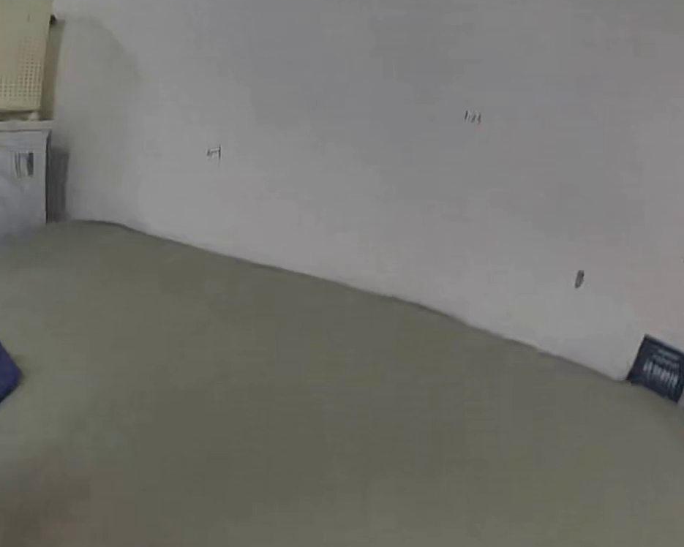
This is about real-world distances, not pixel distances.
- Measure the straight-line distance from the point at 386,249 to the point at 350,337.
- 40 cm
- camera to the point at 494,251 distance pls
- 95 cm
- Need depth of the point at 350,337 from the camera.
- 67 cm
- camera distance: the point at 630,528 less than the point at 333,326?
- yes
